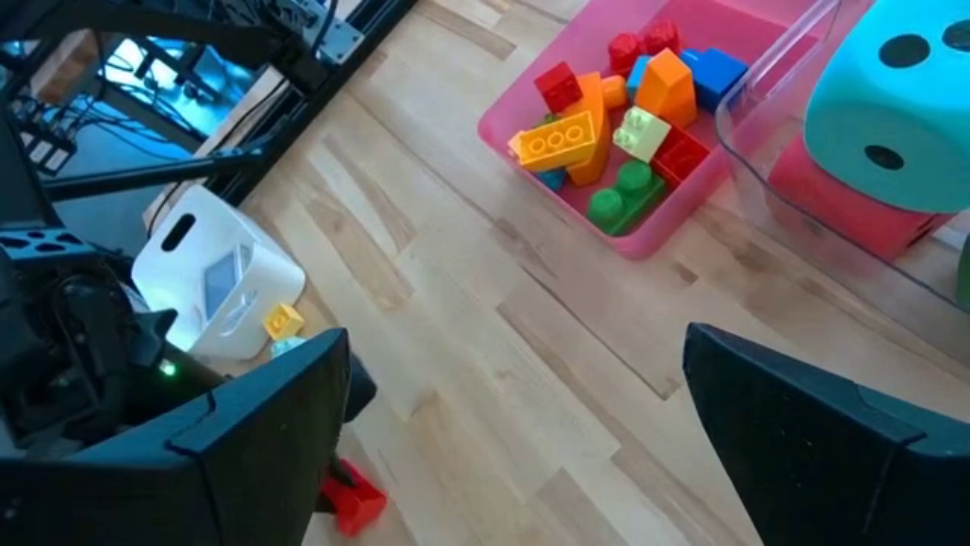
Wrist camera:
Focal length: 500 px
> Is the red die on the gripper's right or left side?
Right.
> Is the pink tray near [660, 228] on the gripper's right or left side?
Right.
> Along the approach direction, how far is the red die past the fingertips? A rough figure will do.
179 mm.
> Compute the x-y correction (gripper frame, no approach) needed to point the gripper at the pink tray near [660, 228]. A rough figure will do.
Right: 122 mm, then down: 43 mm.
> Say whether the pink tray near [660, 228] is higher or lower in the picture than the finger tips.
Higher.
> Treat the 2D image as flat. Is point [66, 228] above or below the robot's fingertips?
Above.
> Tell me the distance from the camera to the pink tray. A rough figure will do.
370 mm.
